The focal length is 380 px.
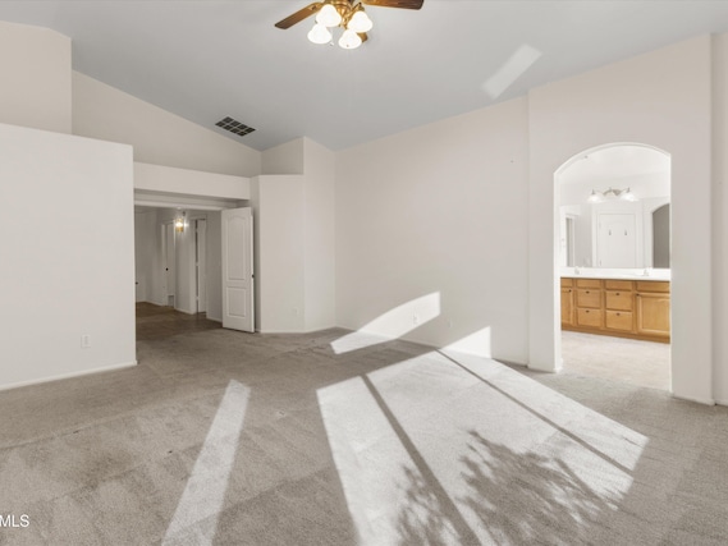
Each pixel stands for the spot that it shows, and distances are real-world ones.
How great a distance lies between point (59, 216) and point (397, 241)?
175 inches

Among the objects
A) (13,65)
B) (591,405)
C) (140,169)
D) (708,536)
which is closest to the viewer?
(708,536)

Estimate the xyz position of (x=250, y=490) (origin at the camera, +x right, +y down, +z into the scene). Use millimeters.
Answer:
(-648, 1234, 2148)

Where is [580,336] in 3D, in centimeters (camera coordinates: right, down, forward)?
(354, 105, 648)

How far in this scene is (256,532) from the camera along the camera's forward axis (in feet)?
5.94

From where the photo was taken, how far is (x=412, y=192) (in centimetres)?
596

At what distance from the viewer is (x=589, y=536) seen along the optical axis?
185cm

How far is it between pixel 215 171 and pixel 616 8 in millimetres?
6221

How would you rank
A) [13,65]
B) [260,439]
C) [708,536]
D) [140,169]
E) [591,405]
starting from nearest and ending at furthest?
[708,536] < [260,439] < [591,405] < [13,65] < [140,169]

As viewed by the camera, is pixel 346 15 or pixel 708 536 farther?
pixel 346 15

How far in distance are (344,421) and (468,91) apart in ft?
13.4

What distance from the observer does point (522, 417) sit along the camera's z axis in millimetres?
3230

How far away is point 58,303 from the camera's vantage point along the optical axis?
4.12m

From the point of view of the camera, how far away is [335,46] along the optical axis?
4.40m

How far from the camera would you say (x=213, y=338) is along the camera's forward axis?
6.30 m

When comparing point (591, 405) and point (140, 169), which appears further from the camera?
point (140, 169)

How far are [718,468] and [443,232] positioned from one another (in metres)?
3.72

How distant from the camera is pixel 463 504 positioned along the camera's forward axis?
207 centimetres

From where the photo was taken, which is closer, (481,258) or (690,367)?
(690,367)

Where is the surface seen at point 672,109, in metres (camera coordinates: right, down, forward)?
(2.84, -1.51, 3.68)

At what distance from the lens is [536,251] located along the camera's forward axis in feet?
14.9

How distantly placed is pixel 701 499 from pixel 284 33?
525 cm

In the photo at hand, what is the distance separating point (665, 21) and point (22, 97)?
22.0 feet
